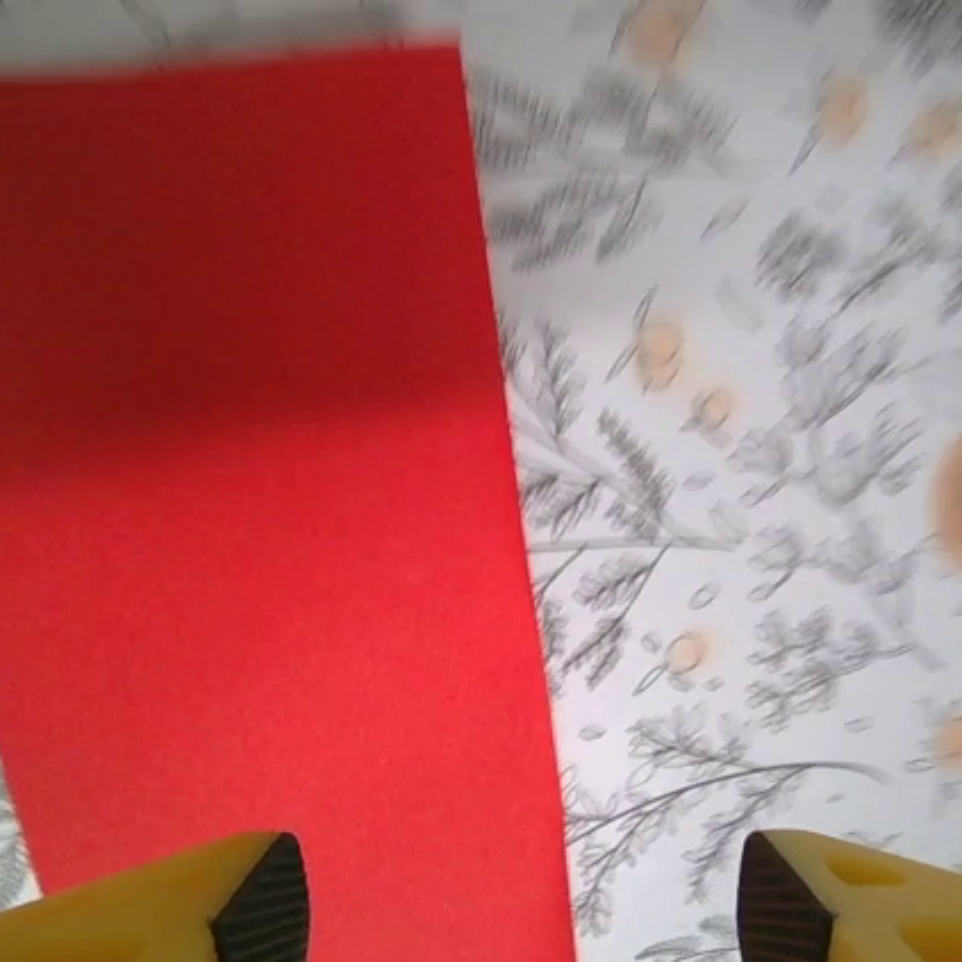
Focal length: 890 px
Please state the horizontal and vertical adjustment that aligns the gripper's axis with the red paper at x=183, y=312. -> 0.057 meters left / 0.042 meters up.
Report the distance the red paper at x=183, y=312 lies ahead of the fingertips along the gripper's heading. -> 0.082 meters.
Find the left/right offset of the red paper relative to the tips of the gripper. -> 0.057 meters left.
